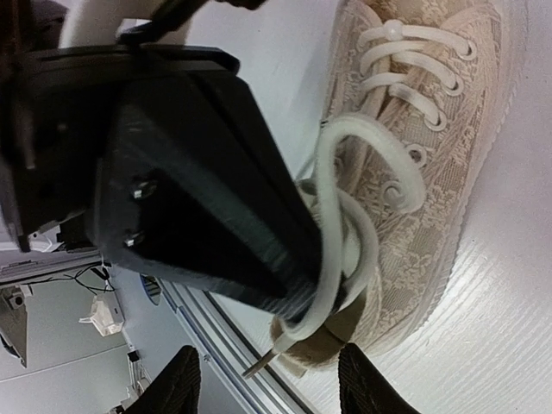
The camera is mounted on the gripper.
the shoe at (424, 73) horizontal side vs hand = right
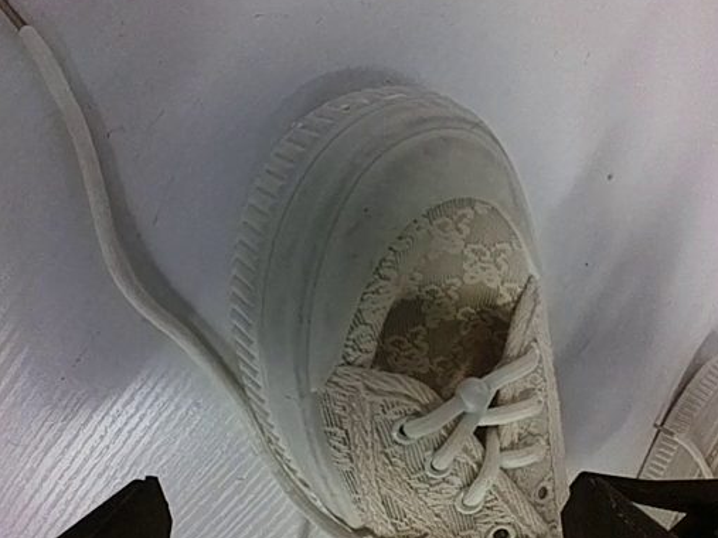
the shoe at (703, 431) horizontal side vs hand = right
